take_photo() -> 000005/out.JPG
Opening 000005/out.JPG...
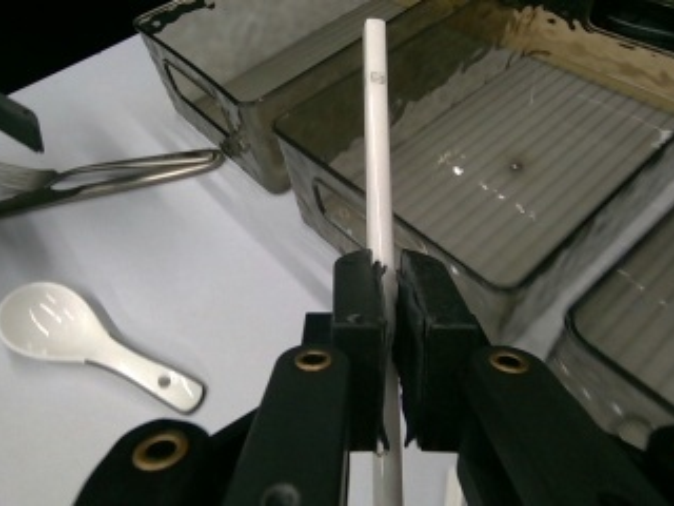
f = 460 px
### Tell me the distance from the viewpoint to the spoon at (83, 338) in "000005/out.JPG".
The depth is 26.6 centimetres.

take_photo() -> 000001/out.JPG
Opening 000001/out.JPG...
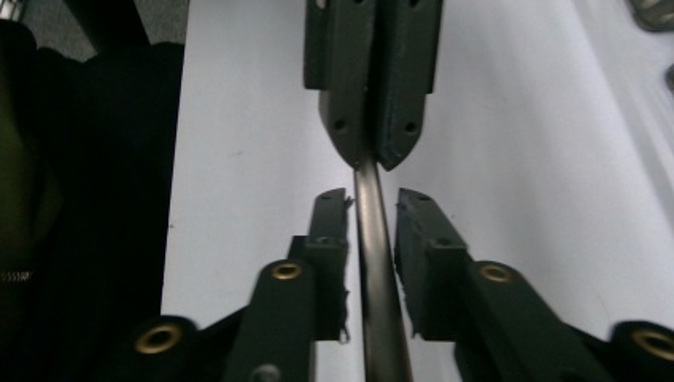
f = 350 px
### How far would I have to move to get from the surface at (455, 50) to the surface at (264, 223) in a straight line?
Just about 14.5 centimetres.

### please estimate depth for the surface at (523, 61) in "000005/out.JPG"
37.2 centimetres.

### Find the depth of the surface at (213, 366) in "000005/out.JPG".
The depth is 24.9 centimetres.

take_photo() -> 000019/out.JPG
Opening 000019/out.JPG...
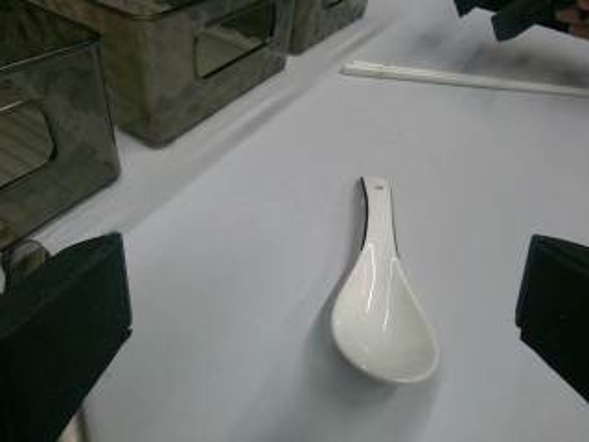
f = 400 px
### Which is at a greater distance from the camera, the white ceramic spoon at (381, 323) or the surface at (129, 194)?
That would be the surface at (129, 194).

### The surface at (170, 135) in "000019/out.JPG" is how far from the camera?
Somewhere near 24.1 centimetres.

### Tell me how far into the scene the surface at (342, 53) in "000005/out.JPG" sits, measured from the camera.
Looks like 27.6 centimetres.

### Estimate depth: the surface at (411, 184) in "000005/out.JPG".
Approximately 30.7 centimetres.

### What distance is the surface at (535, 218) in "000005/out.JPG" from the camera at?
27.7 centimetres from the camera.

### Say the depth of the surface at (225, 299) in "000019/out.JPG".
17.9 centimetres or so.

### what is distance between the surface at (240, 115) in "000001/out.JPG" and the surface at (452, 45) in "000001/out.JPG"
Close to 12.7 centimetres.

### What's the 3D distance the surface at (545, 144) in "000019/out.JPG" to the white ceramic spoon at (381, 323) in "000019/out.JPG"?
The distance is about 23.0 centimetres.

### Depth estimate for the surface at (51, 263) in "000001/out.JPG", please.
Somewhere near 19.5 centimetres.

